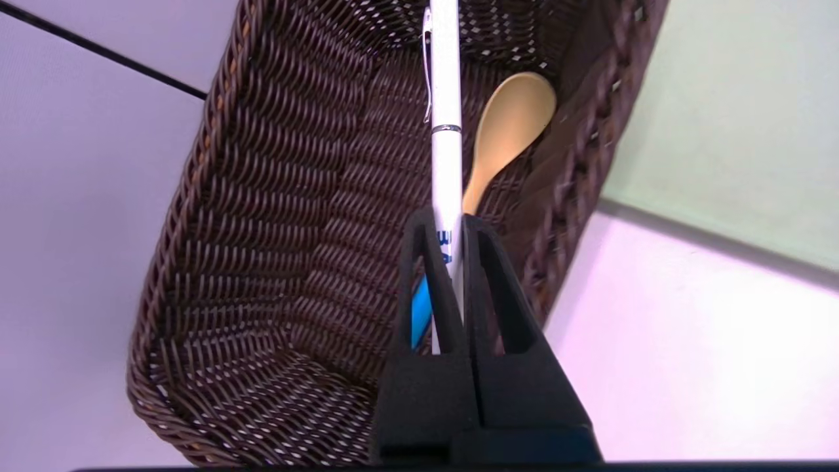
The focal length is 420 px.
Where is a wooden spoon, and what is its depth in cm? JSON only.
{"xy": [510, 124], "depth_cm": 24.4}
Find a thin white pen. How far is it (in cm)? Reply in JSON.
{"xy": [445, 118], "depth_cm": 13.6}
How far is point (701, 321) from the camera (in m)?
0.228
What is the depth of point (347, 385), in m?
0.281
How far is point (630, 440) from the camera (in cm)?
23.7
